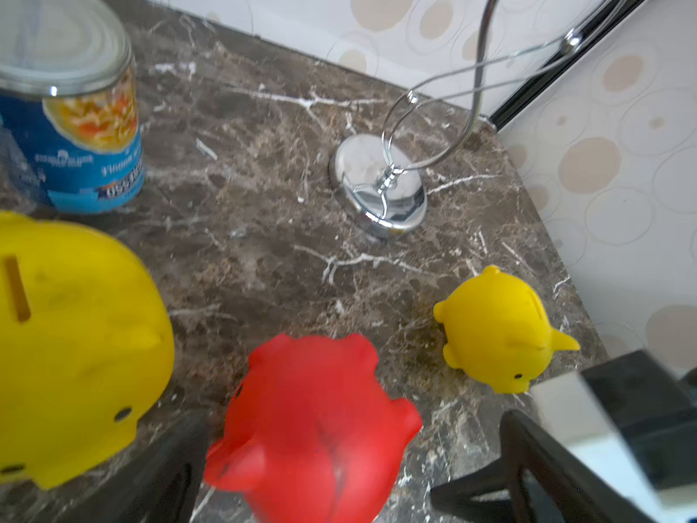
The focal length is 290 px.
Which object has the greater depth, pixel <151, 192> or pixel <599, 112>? Pixel <599, 112>.
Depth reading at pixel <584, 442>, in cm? 9.8 centimetres.
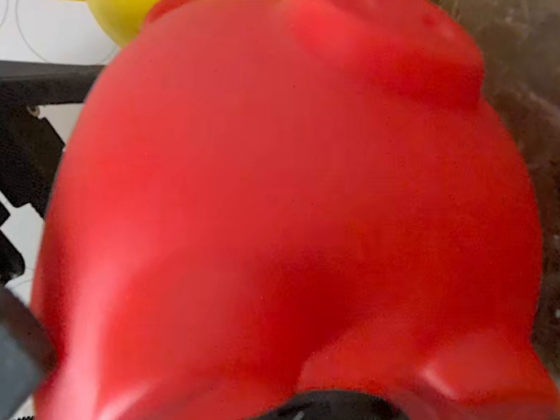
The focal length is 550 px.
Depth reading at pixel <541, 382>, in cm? 8.4 centimetres.
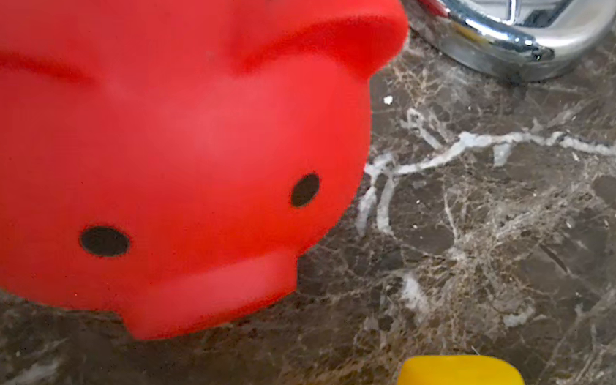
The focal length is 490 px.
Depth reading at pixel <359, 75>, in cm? 10.7 centimetres.
